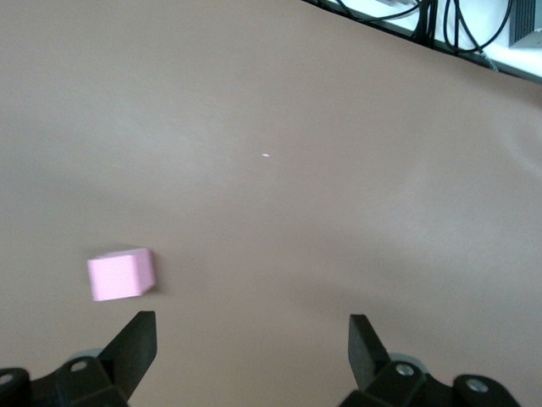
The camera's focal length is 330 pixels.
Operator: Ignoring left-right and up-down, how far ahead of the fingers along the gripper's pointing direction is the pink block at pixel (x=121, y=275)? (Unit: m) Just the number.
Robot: 0.291
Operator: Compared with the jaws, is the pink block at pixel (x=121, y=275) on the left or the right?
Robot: left
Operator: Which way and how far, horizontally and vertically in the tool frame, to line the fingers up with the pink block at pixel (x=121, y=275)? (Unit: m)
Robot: left by 0.205; down by 0.059
